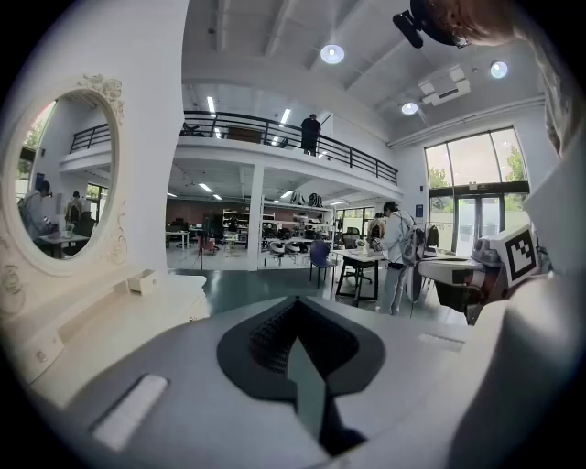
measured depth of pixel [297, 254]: 3.4 m.
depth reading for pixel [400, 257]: 1.3 m.
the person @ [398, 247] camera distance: 1.4 m.
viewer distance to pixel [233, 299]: 1.7 m.
